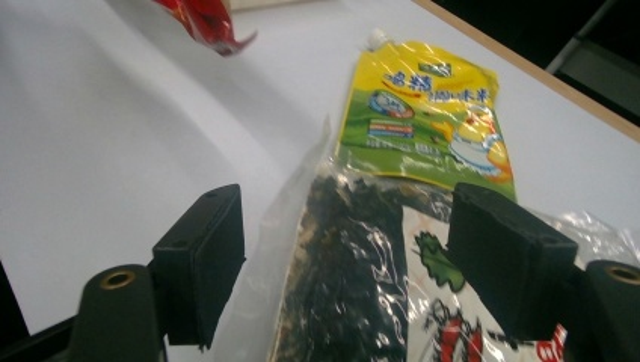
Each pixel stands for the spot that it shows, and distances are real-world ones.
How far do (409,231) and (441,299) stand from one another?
38 mm

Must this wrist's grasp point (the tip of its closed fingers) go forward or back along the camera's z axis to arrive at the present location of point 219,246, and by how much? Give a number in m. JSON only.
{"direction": "back", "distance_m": 0.034}

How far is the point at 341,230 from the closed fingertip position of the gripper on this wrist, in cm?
6.5

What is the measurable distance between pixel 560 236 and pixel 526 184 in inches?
9.41

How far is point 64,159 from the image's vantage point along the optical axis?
0.654 ft

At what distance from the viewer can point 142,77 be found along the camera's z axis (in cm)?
25.8

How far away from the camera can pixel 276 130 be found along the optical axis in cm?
25.2

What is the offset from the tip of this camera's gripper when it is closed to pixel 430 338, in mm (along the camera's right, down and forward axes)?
(41, 64, 33)

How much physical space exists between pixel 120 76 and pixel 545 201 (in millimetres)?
353

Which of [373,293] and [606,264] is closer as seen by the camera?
[606,264]

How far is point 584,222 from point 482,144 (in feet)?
0.340

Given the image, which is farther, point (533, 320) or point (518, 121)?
point (518, 121)

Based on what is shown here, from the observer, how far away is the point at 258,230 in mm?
198

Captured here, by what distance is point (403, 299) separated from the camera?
15.4 cm

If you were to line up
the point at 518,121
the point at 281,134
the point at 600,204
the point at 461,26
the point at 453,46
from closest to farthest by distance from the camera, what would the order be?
1. the point at 281,134
2. the point at 600,204
3. the point at 518,121
4. the point at 453,46
5. the point at 461,26

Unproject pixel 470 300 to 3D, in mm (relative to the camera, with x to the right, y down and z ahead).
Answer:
(74, 59, 160)

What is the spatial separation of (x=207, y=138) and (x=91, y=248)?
99mm

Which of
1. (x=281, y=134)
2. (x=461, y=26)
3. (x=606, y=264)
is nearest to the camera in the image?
(x=606, y=264)

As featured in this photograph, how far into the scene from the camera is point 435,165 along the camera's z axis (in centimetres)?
23.0

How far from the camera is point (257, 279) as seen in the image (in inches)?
7.05

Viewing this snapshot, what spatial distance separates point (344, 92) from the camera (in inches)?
11.82

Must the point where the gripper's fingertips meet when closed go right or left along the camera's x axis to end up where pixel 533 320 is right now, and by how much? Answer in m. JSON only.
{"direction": "right", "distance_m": 0.037}

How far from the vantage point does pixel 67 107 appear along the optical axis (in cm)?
22.4

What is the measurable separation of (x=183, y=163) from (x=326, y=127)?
0.113m

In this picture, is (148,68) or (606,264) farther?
(148,68)

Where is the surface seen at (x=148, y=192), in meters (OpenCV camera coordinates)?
(-0.103, 0.007, 0.198)

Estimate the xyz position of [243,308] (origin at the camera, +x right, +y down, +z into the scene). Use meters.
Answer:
(-0.039, 0.066, 0.169)
